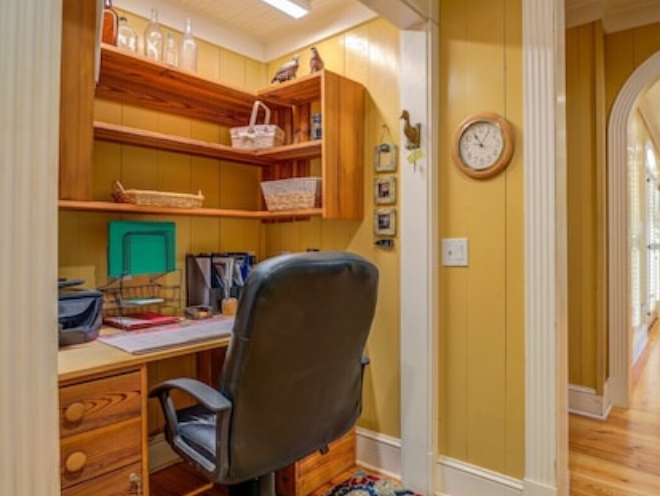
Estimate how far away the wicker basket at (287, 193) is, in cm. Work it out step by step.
Endpoints: (261, 196), (321, 192)
Physical size ≈ 31.9 cm
Size in the image = √((321 - 261)² + (196 - 192)²) = 60 px
Focal length ≈ 430 px
Distance from the camera = focal length · physical size / size in the image = 430 · 31.9 / 60 = 228.6 cm
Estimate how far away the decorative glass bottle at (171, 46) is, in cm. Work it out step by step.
Endpoints: (171, 31), (171, 66)
Physical size ≈ 18.0 cm
Size in the image = 66 - 31 = 35 px
Distance from the camera = focal length · physical size / size in the image = 430 · 18.0 / 35 = 221.1 cm
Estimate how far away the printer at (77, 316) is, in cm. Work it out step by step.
Endpoints: (78, 280), (78, 344)
Physical size ≈ 23.8 cm
Size in the image = 344 - 280 = 64 px
Distance from the camera = focal length · physical size / size in the image = 430 · 23.8 / 64 = 159.9 cm
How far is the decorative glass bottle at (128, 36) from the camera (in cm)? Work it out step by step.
Endpoints: (126, 18), (125, 49)
Physical size ≈ 14.8 cm
Size in the image = √((126 - 125)² + (49 - 18)²) = 31 px
Distance from the camera = focal length · physical size / size in the image = 430 · 14.8 / 31 = 205.3 cm
